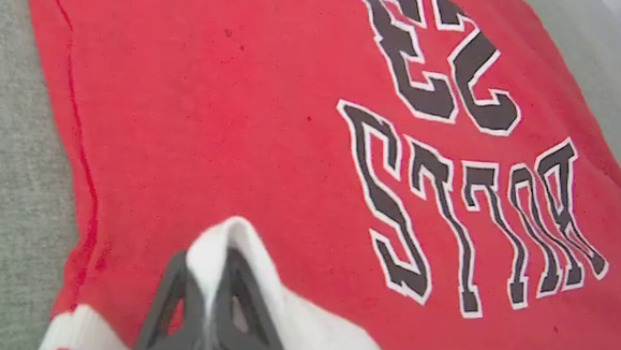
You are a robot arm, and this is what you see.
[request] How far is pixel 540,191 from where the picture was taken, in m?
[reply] 0.262 meters
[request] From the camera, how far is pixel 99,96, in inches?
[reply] 5.1 inches
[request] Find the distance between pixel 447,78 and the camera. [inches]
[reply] 9.8 inches
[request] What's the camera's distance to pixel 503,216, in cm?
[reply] 23.1 centimeters
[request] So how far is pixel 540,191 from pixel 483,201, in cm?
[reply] 5.2 centimeters
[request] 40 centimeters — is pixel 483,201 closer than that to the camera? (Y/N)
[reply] Y
